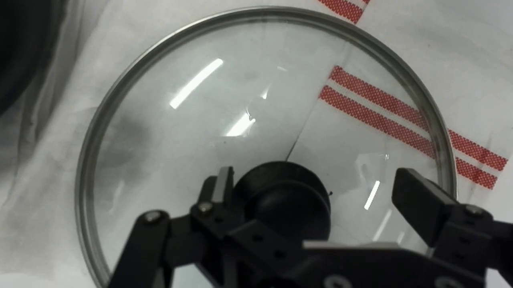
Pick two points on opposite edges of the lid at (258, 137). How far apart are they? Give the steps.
Physical size ≈ 24.4 cm
Edges: (80, 156), (441, 119)
Size in the image = √((441 - 80)² + (156 - 119)²) = 363 px
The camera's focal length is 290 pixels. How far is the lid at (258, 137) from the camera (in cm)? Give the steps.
Depth = focal length · physical size / size in the image = 290 · 24.4 / 363 = 19.5 cm
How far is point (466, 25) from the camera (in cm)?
20.8
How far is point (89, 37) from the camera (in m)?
0.192
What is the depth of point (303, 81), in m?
0.203
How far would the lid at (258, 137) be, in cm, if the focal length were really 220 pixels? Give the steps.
Depth = focal length · physical size / size in the image = 220 · 24.4 / 363 = 14.8 cm
